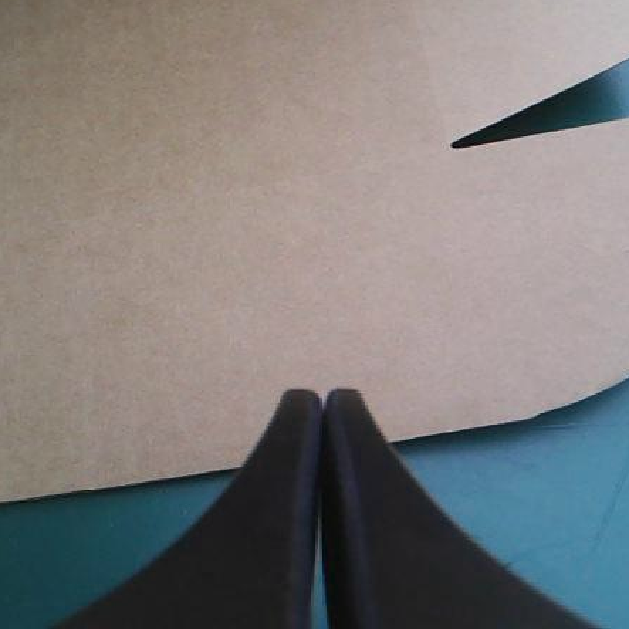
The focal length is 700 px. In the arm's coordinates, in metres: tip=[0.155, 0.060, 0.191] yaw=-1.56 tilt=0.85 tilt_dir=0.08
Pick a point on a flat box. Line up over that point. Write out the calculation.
Flat box: at (217, 189)
Where the gripper would land: (342, 523)
Error right in the image: about -0.049 m
Error up in the image: about 0.125 m
Image right, in the arm's axes = (cos(yaw), sin(yaw)) = (cos(-1.56), sin(-1.56)) = (0.011, -1.000)
Image up, in the arm's axes = (-sin(yaw), cos(yaw)) = (1.000, 0.011)
Move = error right * image right + error up * image up = -0.049 * (0.011, -1.000) + 0.125 * (1.000, 0.011) = (0.124, 0.050) m
New position = tip + move = (0.155, 0.060) + (0.124, 0.050) = (0.279, 0.110) m
Distance to move = sqrt(0.124^2 + 0.050^2) = 0.134 m
Lined up before the move (within 0.02 m)? 0.134 >= 0.02, so no
